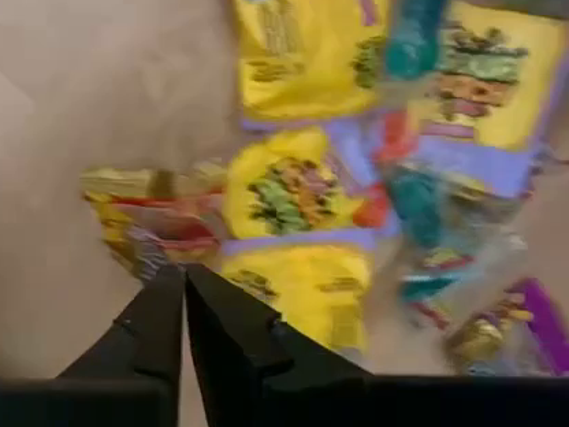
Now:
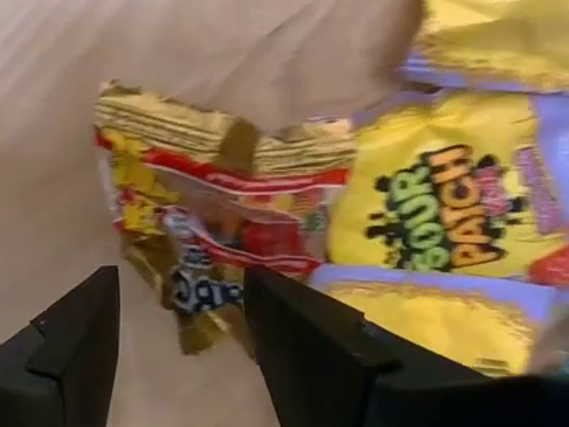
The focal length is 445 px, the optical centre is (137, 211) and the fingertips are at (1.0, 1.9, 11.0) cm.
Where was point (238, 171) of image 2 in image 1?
[165, 198]
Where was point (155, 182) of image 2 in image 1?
[119, 213]
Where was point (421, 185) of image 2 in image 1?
[275, 183]
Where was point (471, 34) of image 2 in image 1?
[269, 103]
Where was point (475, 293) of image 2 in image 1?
[327, 241]
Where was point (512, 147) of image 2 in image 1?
[318, 153]
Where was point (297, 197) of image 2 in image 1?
[198, 205]
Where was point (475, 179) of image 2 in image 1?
[302, 174]
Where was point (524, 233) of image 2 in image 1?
[340, 199]
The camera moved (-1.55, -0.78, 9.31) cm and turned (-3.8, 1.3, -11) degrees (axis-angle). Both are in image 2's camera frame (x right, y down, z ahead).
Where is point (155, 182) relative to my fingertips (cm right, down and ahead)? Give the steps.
In image 1: (119, 213)
Lens distortion: small
Without the rotation = (119, 213) rotated by (3.8, -1.3, 11) degrees = (112, 179)
Disparity in x = 112 − 155 = -43 px
Pixels from centre = 112 − 137 = -25 px
Depth = (focal length × move right − pixels from centre × move ahead) ÷ disparity = (445 × (-1.55) − (-25) × 9.31) ÷ (-43) = (-689.75 − (-232.75)) ÷ (-43) = -457 ÷ (-43) = 10.6 cm
Right of the camera = (x − centre x) × depth ÷ focal length = (155 − 137) × 10.6 ÷ 445 = 0.4 cm
Down from the camera = (y − centre y) × depth ÷ focal length = (182 − 211) × 10.6 ÷ 445 = -0.7 cm
From the fingertips = (right, down, depth) − fingertips = (0.4, -0.7, 10.6) − (1.0, 1.9, 11.0) = (-0.6, -2.6, -0.4) cm
Between the fingers? no
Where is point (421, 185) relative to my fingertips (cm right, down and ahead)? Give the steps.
In image 1: (275, 183)
Lens distortion: small
Without the rotation = (275, 183) rotated by (3.8, -1.3, 11) degrees = (270, 180)
Disparity in x = 270 − 421 = -151 px
Pixels from centre = 270 − 137 = 133 px
Depth = (focal length × move right − pixels from centre × move ahead) ÷ disparity = (445 × (-1.55) − 133 × 9.31) ÷ (-151) = (-689.75 − 1238.23) ÷ (-151) = -1927.98 ÷ (-151) = 12.8 cm
Right of the camera = (x − centre x) × depth ÷ focal length = (421 − 137) × 12.8 ÷ 445 = 8.2 cm
Down from the camera = (y − centre y) × depth ÷ focal length = (185 − 211) × 12.8 ÷ 445 = -0.7 cm
From the fingertips = (right, down, depth) − fingertips = (8.2, -0.7, 12.8) − (1.0, 1.9, 11.0) = (7.2, -2.6, 1.8) cm
Between the fingers? no
